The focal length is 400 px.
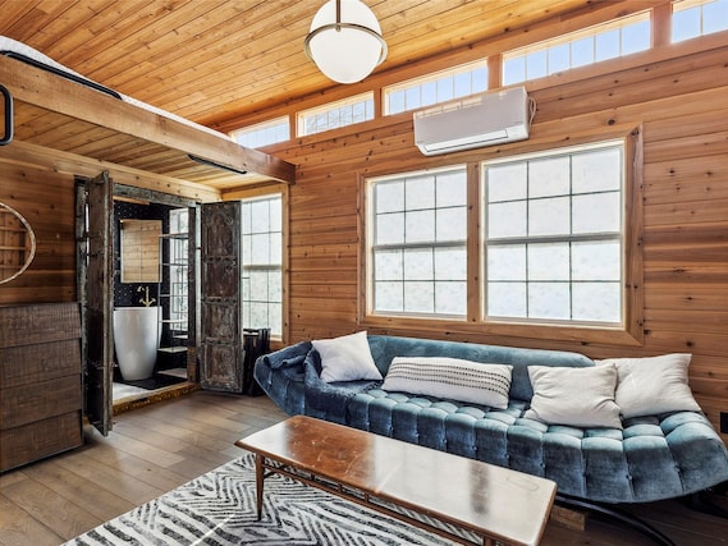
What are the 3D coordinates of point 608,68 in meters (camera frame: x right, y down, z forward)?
(1.71, -1.43, 2.79)

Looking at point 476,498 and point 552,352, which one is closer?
point 476,498

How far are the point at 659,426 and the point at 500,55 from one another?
111 inches

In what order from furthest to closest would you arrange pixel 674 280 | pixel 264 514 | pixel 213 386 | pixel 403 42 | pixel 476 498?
pixel 213 386, pixel 403 42, pixel 674 280, pixel 264 514, pixel 476 498

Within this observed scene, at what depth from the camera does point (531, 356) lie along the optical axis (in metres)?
2.83

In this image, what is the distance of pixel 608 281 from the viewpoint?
9.45 feet

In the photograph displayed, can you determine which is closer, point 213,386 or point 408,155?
point 408,155

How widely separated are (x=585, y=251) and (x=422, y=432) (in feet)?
5.88

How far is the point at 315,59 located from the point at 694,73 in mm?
2460

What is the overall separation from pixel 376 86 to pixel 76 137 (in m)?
2.53

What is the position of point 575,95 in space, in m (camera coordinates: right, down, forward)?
(1.54, -1.29, 2.91)

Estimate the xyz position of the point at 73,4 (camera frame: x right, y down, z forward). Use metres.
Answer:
(-1.95, -1.80, 2.70)

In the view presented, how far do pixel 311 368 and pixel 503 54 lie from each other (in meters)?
2.92

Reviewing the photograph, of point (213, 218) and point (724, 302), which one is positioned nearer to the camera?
point (724, 302)

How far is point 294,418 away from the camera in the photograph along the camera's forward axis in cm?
240

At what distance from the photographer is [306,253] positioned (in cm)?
421

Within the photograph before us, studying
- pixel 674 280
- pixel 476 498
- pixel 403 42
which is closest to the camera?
pixel 476 498

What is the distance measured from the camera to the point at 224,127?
191 inches

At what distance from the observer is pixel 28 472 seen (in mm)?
2603

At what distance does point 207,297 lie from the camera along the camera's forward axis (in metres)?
4.41

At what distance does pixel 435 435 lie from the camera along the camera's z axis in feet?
7.82

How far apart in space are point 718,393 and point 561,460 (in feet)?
4.24

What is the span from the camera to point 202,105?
437 cm
